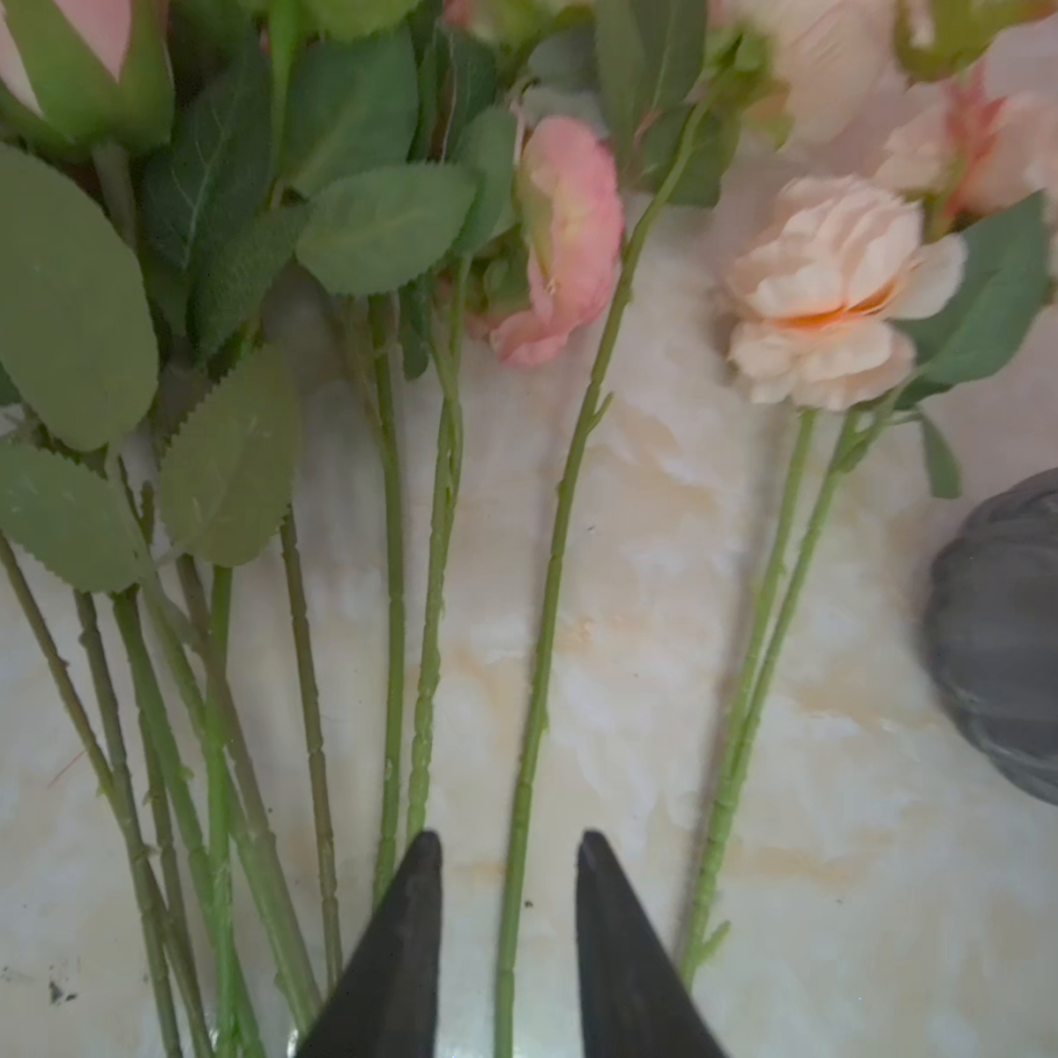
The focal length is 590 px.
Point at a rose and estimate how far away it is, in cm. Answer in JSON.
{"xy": [841, 270], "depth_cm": 17.4}
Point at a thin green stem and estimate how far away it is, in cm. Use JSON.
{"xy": [594, 402], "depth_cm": 20.0}
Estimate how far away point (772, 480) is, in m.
0.212
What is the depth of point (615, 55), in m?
0.174
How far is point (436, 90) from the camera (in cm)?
17.2
